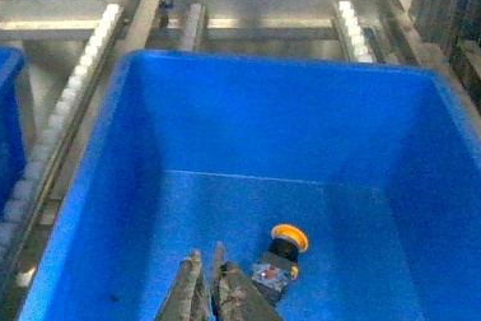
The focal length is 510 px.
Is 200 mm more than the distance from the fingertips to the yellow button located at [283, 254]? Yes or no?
No.
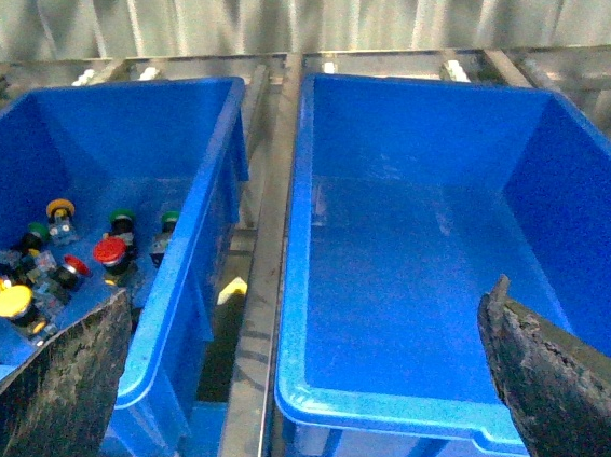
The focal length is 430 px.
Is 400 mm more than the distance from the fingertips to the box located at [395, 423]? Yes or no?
Yes.
